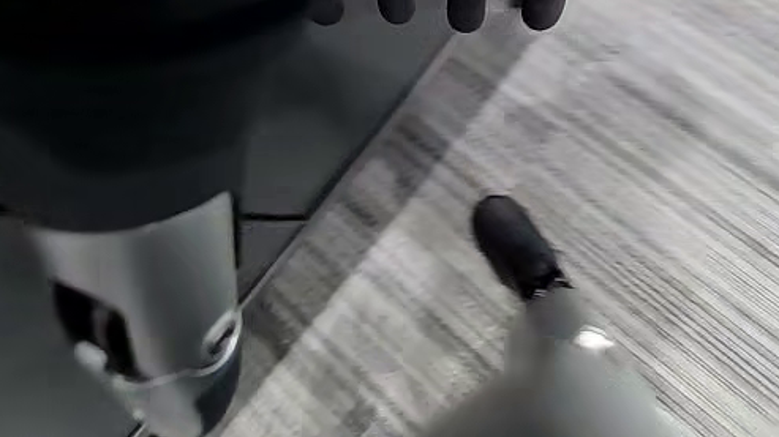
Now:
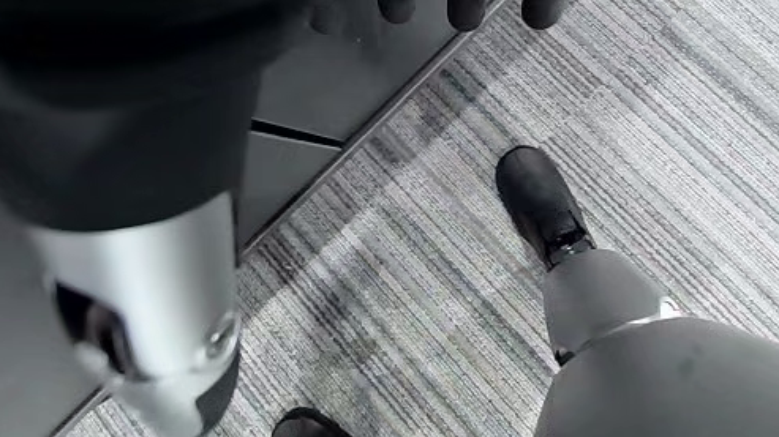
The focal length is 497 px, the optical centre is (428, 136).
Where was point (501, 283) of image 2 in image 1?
[491, 334]
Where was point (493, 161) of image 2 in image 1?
[467, 213]
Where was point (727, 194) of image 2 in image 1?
[691, 220]
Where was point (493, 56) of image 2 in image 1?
[453, 115]
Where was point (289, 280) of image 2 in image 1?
[283, 355]
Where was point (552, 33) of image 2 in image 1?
[503, 88]
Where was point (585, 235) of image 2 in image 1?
[559, 276]
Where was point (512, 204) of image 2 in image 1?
[490, 252]
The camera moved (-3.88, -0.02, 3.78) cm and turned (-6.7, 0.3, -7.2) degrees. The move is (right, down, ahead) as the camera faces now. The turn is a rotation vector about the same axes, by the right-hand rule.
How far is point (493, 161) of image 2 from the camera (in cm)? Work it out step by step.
In image 1: (467, 213)
Lens distortion: small
With the camera's turn undone = (467, 213) rotated by (6.7, -0.3, 7.2) degrees = (458, 158)
Shift in x = 458 - 493 = -35 px
Pixels from centre = 458 - 428 = 30 px
Depth = (focal length × move right - pixels from centre × move ahead) / shift = (497 × (-3.88) - 30 × 3.78) / (-35) = (-1928.36 - 113.4) / (-35) = -2041.76 / (-35) = 58.3 cm
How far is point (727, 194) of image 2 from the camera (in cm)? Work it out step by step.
In image 1: (691, 220)
Lens distortion: small
With the camera's turn undone = (691, 220) rotated by (6.7, -0.3, 7.2) degrees = (675, 192)
Shift in x = 675 - 727 = -52 px
Pixels from centre = 675 - 428 = 247 px
Depth = (focal length × move right - pixels from centre × move ahead) / shift = (497 × (-3.88) - 247 × 3.78) / (-52) = (-1928.36 - 933.66) / (-52) = -2862.02 / (-52) = 55.0 cm
